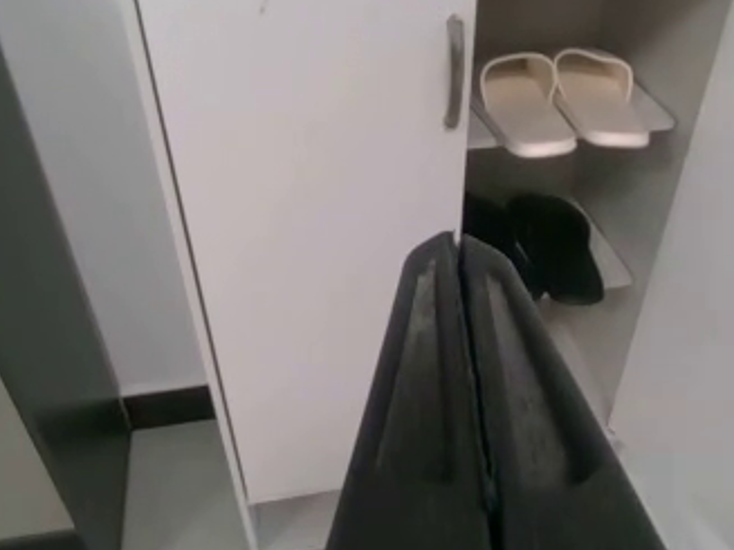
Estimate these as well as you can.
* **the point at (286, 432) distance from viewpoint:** 78.7 centimetres.
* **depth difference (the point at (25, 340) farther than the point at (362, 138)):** 13.8 centimetres.
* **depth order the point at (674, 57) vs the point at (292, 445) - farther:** The point at (292, 445).
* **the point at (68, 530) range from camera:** 82.8 centimetres.
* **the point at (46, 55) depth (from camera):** 77.0 centimetres.
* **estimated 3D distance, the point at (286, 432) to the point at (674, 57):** 52.5 centimetres.
